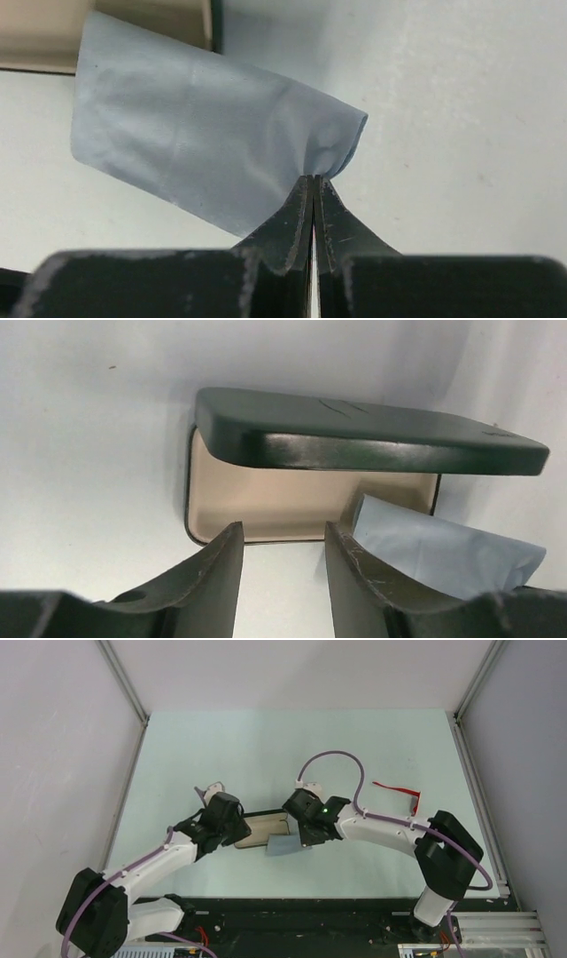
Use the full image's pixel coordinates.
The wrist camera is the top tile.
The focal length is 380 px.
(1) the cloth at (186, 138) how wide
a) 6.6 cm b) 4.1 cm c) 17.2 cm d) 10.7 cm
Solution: a
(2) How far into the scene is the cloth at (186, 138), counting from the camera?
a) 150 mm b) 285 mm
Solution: a
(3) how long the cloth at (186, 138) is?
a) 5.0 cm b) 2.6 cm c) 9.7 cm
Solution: c
